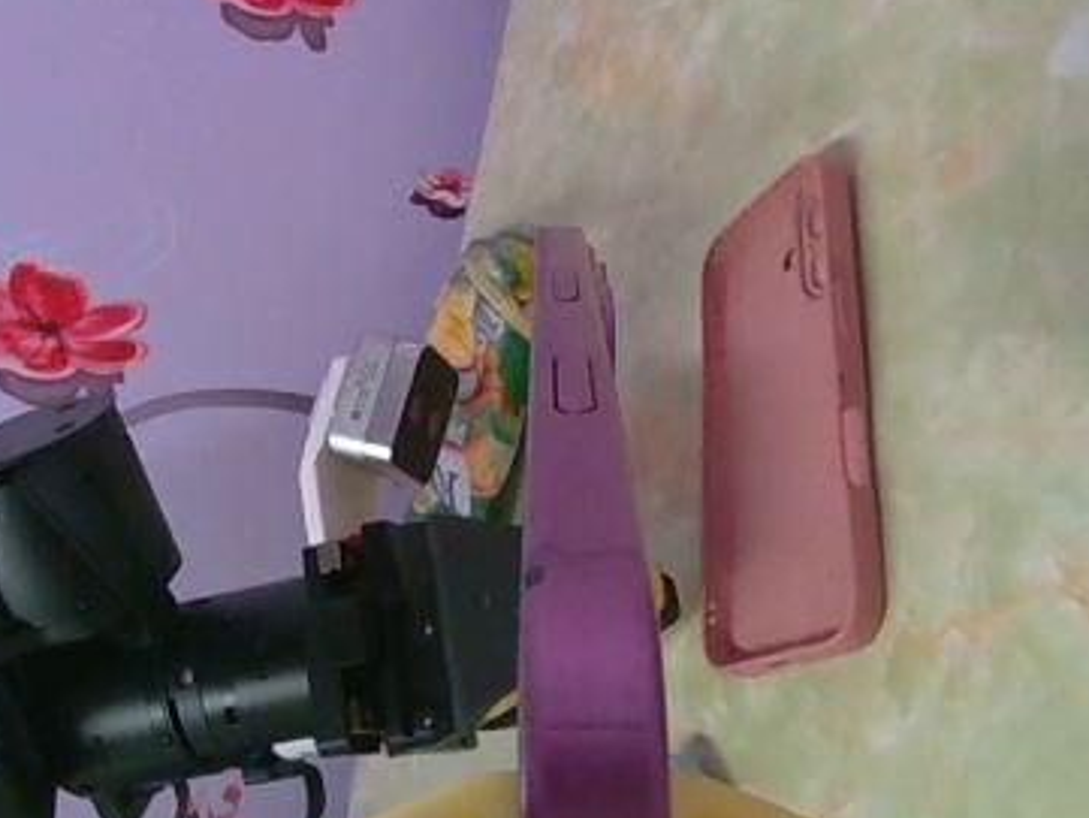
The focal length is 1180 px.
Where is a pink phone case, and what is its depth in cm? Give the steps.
Pixel: (788, 526)
Edge pixels: (793, 164), (793, 662)
Apparent size = 662 - 164 = 498 px
Actual size ≈ 15.3 cm
Distance = focal length * actual size / apparent size = 1180 * 15.3 / 498 = 36.3 cm
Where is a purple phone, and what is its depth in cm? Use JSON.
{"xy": [595, 789], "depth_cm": 6.4}
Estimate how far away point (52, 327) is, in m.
0.727
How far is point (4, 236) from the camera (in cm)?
71.7
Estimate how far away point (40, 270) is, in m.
0.724
